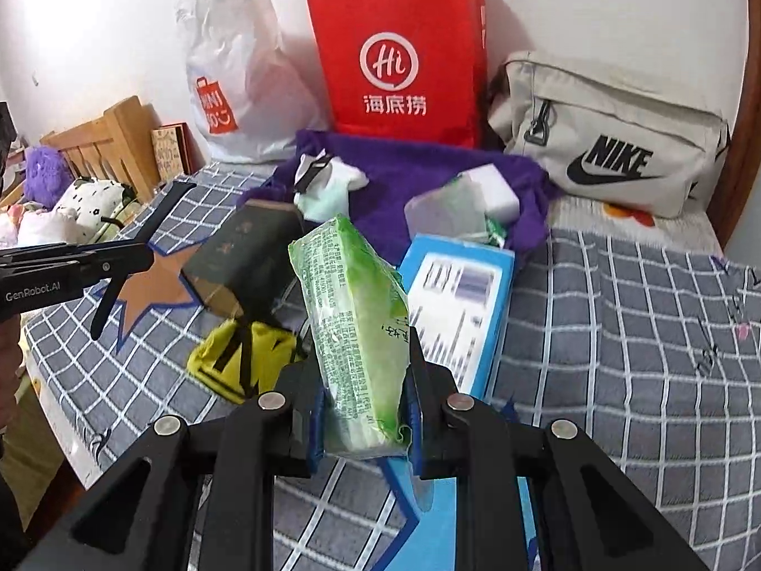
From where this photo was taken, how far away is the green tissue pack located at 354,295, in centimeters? ~10.2 centimeters
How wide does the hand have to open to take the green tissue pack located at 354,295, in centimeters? ~2.9 centimeters
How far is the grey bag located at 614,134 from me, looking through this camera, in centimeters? ~32.6 centimeters
